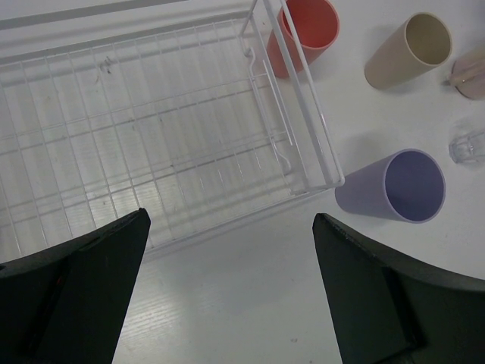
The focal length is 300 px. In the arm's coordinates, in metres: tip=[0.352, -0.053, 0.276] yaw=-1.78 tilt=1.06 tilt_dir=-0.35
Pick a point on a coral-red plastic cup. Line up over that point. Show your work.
Coral-red plastic cup: pixel (315, 18)
Where the gripper would land: (194, 226)
Gap right in the picture ≈ 0.146 m
Gap up in the picture ≈ 0.276 m
Picture right, in the arm's axes = (cos(yaw), sin(yaw)) = (cos(-1.78), sin(-1.78)) = (-0.208, -0.978)
Picture up, in the arm's axes = (-sin(yaw), cos(yaw)) = (0.978, -0.208)
Move = gap right × picture right + gap up × picture up = 0.146 × (-0.208, -0.978) + 0.276 × (0.978, -0.208) = (0.240, -0.200) m
Goal = tip + move = (0.352, -0.053) + (0.240, -0.200) = (0.592, -0.253) m
Length of the move = √(0.240² + (-0.200)²) = 0.312 m
Lined up before moving (within 0.02 m)? 0.312 ≥ 0.02, so no
